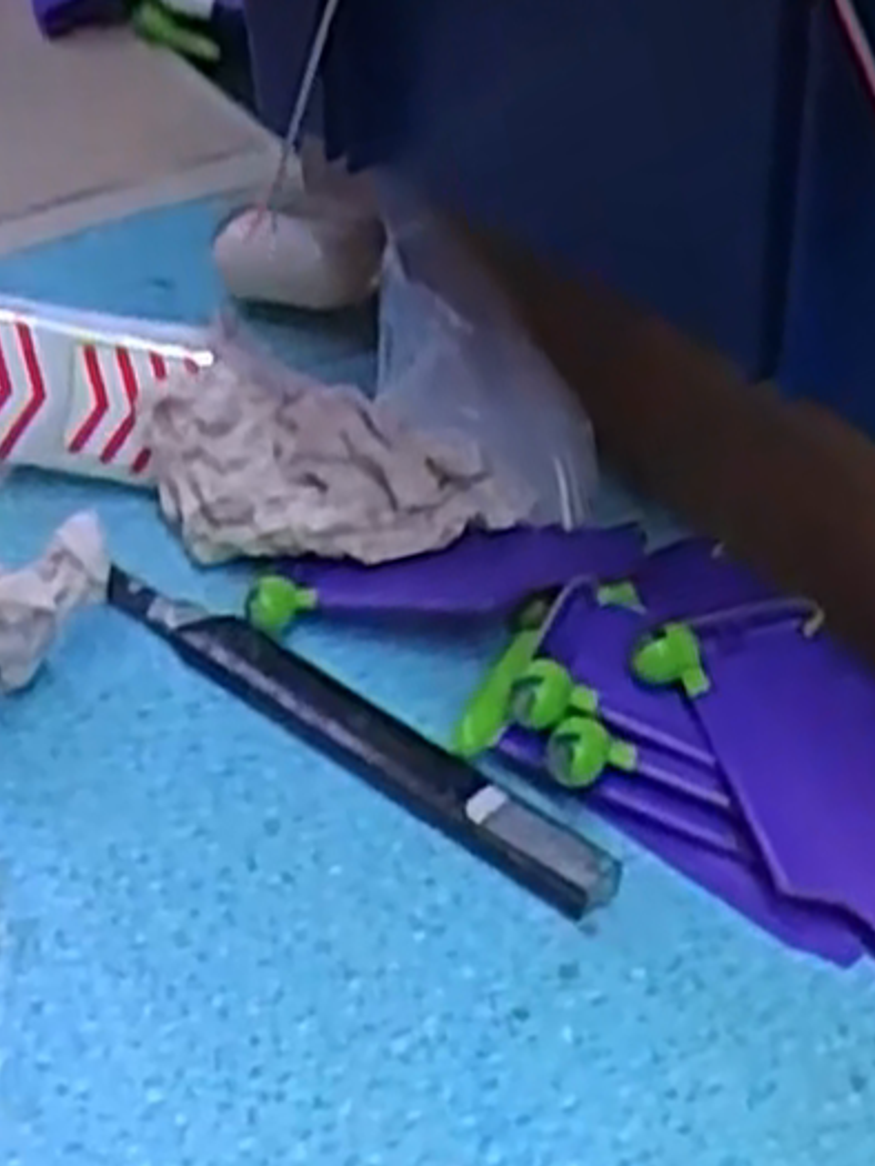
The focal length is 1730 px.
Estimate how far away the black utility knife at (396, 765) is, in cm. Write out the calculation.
Opposite edges: (108, 573), (608, 897)
True size parallel to the image plane: about 13.4 cm
Size in the image = sqrt((608 - 108)^2 + (897 - 573)^2) = 596 px
Distance = focal length * true size / size in the image = 1730 * 13.4 / 596 = 38.9 cm
